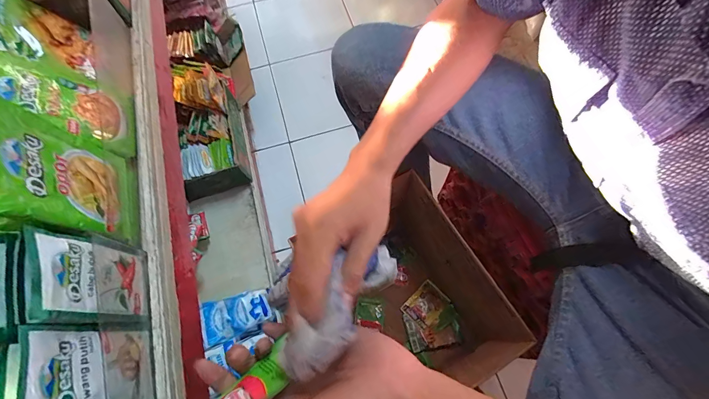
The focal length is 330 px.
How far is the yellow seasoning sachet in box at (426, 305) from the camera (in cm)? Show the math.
Endpoints: (413, 293), (447, 325)
Physical size ≈ 10.5 cm
Apparent size = √((447 - 413)² + (325 - 293)²) = 47 px
Distance = focal length × physical size / apparent size = 330 × 10.5 / 47 = 73.7 cm
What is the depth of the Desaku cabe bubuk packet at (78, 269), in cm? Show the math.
Endpoints: (24, 275), (147, 275)
Physical size ≈ 9.3 cm
Apparent size = 147 - 24 = 123 px
Distance = focal length × physical size / apparent size = 330 × 9.3 / 123 = 25.0 cm
